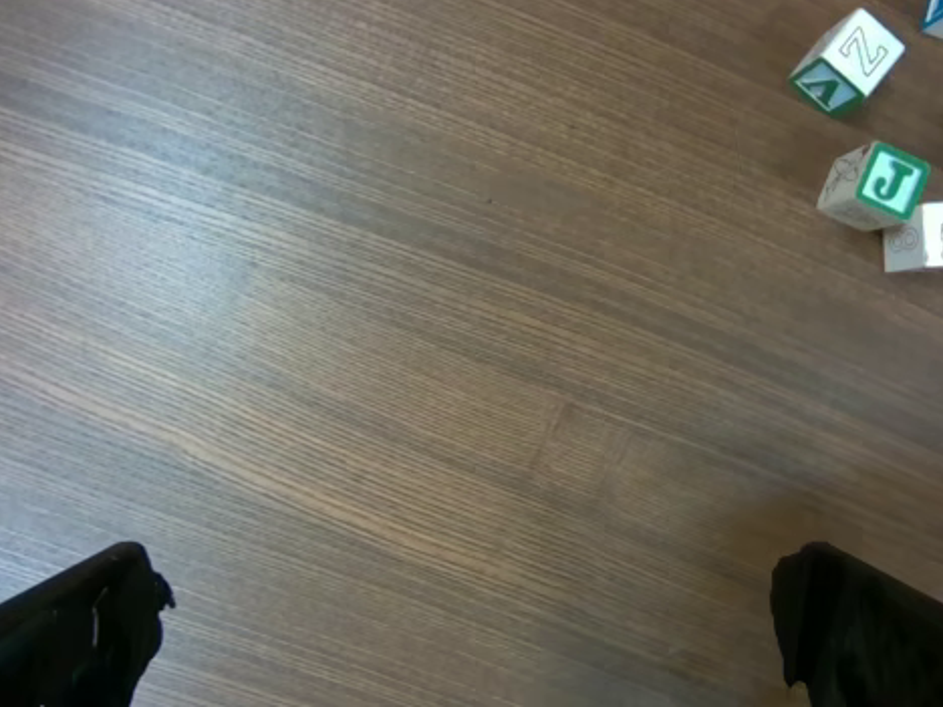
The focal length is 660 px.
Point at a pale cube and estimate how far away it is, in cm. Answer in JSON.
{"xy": [859, 51], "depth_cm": 30.5}
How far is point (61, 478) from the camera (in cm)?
30.6
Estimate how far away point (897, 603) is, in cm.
7.4
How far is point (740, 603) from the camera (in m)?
0.332
